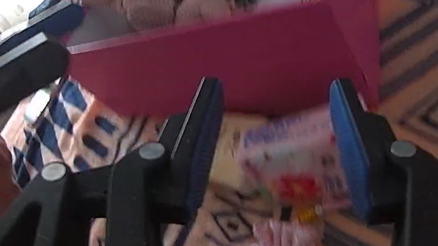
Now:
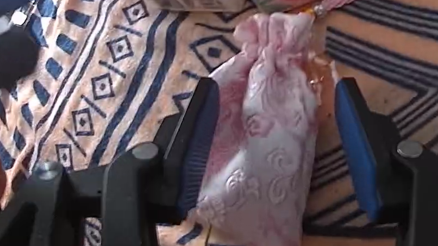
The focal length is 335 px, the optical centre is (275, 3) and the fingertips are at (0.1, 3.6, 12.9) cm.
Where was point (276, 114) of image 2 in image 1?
out of view
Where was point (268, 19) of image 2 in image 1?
[281, 229]
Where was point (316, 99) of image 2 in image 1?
out of view
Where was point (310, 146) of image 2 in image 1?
out of view
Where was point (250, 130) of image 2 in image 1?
out of view
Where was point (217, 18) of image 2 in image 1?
[234, 195]
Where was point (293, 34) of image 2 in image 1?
[300, 244]
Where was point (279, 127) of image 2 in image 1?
out of view
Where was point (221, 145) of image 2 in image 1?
out of view
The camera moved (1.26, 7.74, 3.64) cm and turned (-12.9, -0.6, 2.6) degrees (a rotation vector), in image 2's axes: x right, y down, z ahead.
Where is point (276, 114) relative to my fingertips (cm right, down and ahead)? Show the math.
In image 1: out of view, so can't triangulate
Depth by eye ≈ 11.3 cm
Right of the camera ≈ 0.0 cm
Down from the camera ≈ 3.9 cm
Offset = (right, down, depth) - fingertips = (0.0, 3.9, 11.3) - (0.1, 3.6, 12.9) = (-0.1, 0.3, -1.6) cm
If I closed now, would that point be between the fingertips? yes
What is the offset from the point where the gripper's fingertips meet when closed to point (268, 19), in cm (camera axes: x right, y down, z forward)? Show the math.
In image 1: (281, 229)
Lens distortion: too large to triangulate
Depth by eye ≈ 13.7 cm
Right of the camera = (x - centre x) × depth / focal length = (268 - 275) × 13.7 / 335 = -0.3 cm
Down from the camera = (y - centre y) × depth / focal length = (19 - 3) × 13.7 / 335 = 0.7 cm
Offset = (right, down, depth) - fingertips = (-0.3, 0.7, 13.7) - (0.1, 3.6, 12.9) = (-0.4, -2.9, 0.8) cm
If I closed now, would that point be between the fingertips? no
